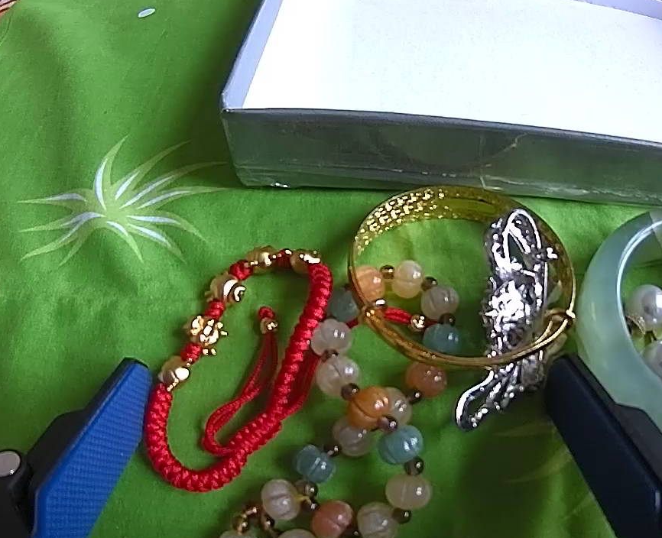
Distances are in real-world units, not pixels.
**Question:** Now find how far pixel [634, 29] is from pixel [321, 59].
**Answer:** 18.9 centimeters

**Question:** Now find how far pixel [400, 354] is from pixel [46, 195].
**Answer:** 13.7 centimeters

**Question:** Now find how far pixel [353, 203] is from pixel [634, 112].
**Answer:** 13.5 centimeters

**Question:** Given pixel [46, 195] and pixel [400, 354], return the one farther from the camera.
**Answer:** pixel [46, 195]

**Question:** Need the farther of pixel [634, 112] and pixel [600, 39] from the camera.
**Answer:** pixel [600, 39]

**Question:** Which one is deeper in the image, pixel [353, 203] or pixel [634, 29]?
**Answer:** pixel [634, 29]

